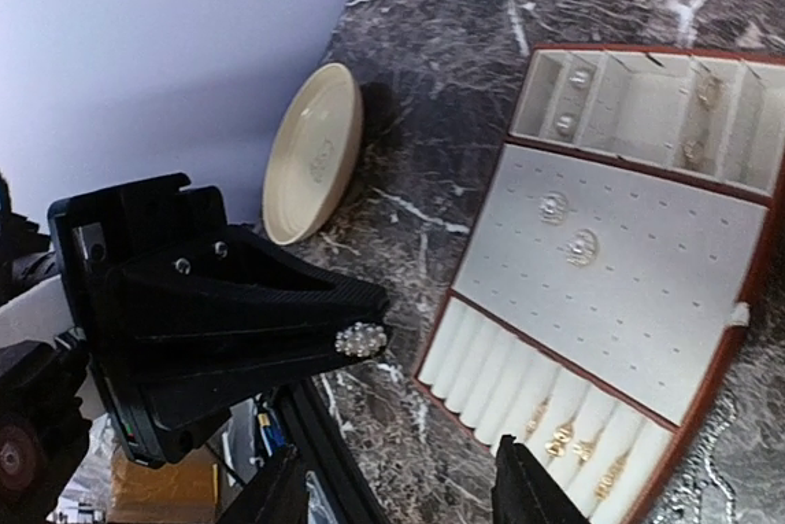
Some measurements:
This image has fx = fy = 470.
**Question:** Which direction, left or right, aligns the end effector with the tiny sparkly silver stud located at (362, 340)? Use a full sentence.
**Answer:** In the photo, the tiny sparkly silver stud located at (362, 340) is found to the left of the gripper.

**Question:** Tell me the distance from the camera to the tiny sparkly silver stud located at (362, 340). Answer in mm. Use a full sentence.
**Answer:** The z-distance from the camera to the tiny sparkly silver stud located at (362, 340) is 126 millimetres.

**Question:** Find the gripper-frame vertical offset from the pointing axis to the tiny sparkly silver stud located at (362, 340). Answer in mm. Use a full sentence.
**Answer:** To line the gripper up with the tiny sparkly silver stud located at (362, 340) in its own frame, it must move 5 millimetres up.

